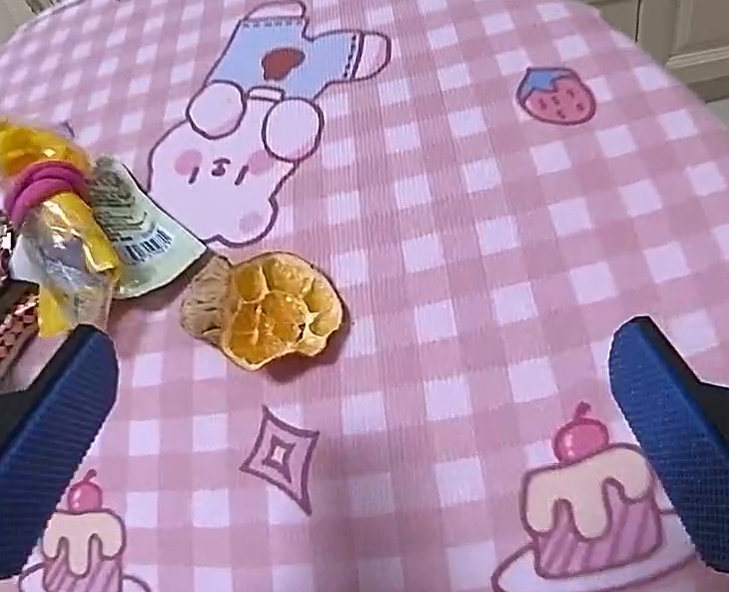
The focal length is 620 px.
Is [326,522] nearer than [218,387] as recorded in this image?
Yes

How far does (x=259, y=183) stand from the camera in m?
0.23

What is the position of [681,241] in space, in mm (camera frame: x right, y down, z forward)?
(97, -13, 173)

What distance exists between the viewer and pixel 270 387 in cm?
18.8

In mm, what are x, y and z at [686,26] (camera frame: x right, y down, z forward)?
(510, -395, 802)

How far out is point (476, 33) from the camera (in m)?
0.23

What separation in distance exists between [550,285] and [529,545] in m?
0.08

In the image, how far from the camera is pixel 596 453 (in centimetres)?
15.5

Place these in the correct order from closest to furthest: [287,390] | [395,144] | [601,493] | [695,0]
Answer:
[601,493] → [287,390] → [395,144] → [695,0]

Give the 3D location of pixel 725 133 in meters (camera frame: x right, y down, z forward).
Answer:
(0.128, -0.051, 0.185)

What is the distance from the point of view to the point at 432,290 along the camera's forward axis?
19.0cm

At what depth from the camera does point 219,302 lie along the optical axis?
0.617 ft

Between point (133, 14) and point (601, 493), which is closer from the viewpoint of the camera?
point (601, 493)

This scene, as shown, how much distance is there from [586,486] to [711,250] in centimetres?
8.1

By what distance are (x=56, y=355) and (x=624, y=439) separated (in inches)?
5.41

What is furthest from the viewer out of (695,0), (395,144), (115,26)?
(695,0)

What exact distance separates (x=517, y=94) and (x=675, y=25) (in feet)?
2.61

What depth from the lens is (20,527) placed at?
0.08 meters

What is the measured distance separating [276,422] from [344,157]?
3.90 inches

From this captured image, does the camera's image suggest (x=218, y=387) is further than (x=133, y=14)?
No

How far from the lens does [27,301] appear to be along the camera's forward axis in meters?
0.22

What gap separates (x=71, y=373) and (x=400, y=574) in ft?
0.33

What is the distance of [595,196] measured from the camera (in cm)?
18.8
